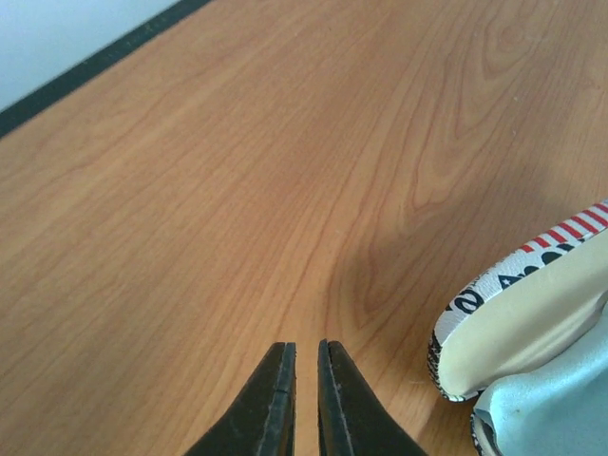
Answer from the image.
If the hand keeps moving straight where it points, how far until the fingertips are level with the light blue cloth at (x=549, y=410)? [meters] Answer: 0.036 m
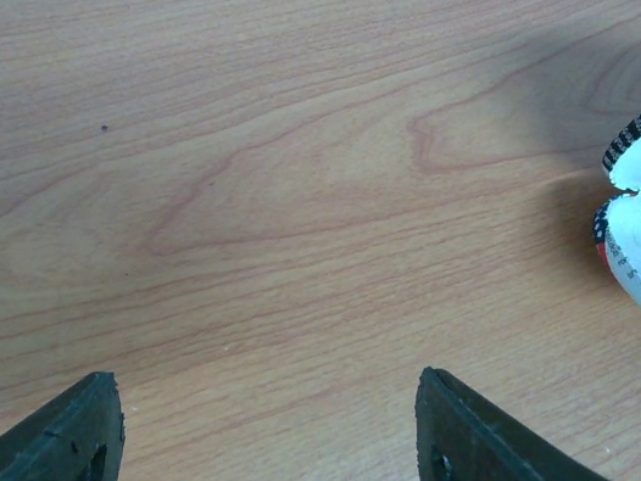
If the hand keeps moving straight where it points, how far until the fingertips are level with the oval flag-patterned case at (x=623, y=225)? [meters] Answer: 0.086 m
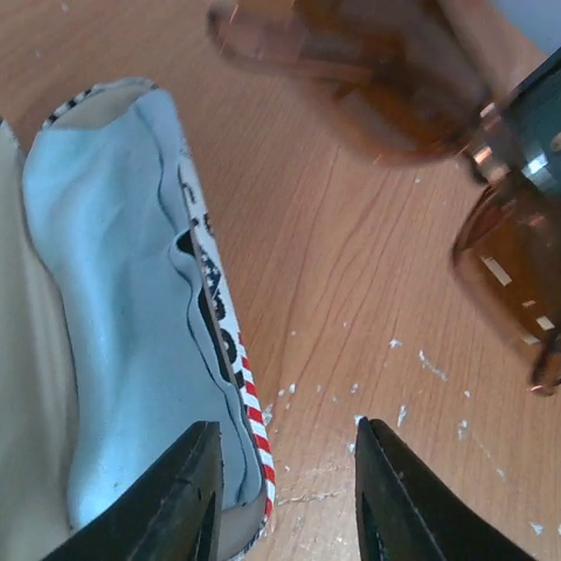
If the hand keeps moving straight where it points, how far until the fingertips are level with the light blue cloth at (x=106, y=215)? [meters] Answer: 0.079 m
